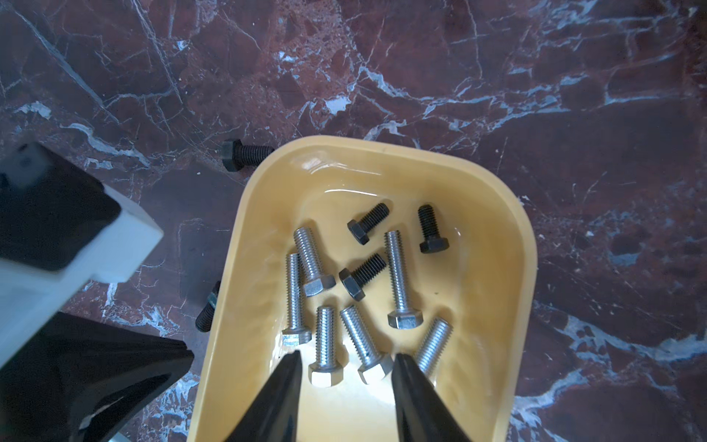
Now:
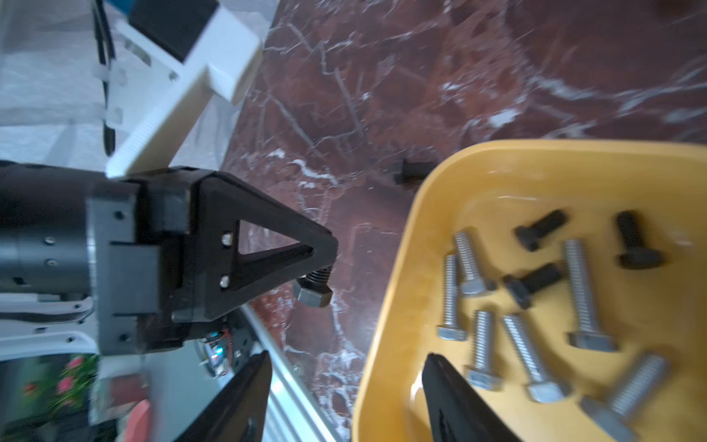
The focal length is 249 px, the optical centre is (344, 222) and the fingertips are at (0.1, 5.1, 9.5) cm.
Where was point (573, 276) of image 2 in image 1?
[392, 265]
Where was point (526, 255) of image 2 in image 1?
[358, 246]
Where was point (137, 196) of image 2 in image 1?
out of view
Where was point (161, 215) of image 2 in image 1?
out of view
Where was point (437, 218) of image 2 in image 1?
[273, 212]
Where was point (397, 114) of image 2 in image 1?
[226, 79]
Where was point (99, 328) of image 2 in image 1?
out of view
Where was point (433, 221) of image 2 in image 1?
[269, 216]
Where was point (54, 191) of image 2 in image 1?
out of view
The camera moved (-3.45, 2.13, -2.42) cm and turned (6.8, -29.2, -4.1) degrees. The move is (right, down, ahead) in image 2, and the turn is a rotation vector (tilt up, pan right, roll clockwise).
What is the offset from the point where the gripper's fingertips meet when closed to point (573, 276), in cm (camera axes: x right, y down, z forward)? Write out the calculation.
In image 1: (392, 265)
Lens distortion: small
Without the rotation = (392, 265) rotated by (-6.8, 29.2, 4.1) degrees = (553, 324)
Shift in y = 324 − 276 = 48 px
Pixels from centre = 324 − 222 = 102 px
Depth = (focal length × move down − pixels from centre × move ahead) / shift = (249 × 2.13 − 102 × (-2.42)) / 48 = (530.37 − (-246.84)) / 48 = 777.21 / 48 = 16.2 cm
Right of the camera ≈ 14.9 cm
Down from the camera ≈ 3.3 cm
Offset = (right, down, depth) − fingertips = (14.9, 3.3, 16.2) − (0.1, 5.1, 9.5) = (14.8, -1.8, 6.7) cm
Would closing now pinch that exact spot? no
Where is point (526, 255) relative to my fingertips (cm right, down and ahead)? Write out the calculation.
In image 1: (358, 246)
Lens distortion: small
Without the rotation = (358, 246) rotated by (-6.8, 29.2, 4.1) degrees = (501, 291)
Shift in y = 291 − 255 = 36 px
Pixels from centre = 291 − 222 = 69 px
Depth = (focal length × move down − pixels from centre × move ahead) / shift = (249 × 2.13 − 69 × (-2.42)) / 36 = (530.37 − (-166.98)) / 36 = 697.35 / 36 = 19.4 cm
Right of the camera ≈ 14.2 cm
Down from the camera ≈ 2.4 cm
Offset = (right, down, depth) − fingertips = (14.2, 2.4, 19.4) − (0.1, 5.1, 9.5) = (14.1, -2.7, 9.9) cm
Would closing now pinch that exact spot? no
